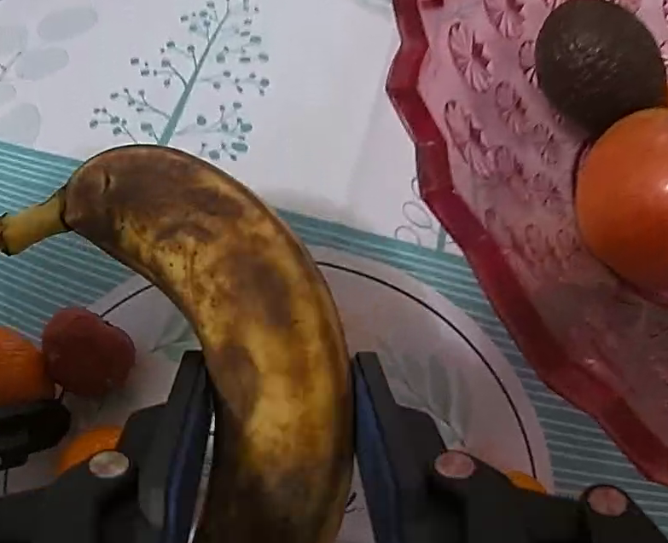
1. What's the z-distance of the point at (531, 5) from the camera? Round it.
roughly 21 centimeters
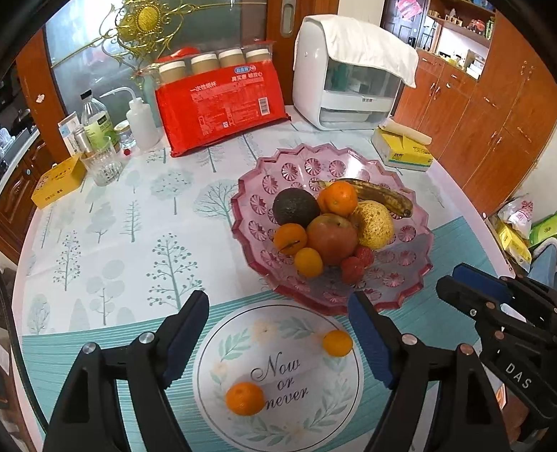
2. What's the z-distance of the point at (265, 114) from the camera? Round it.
roughly 46 centimeters
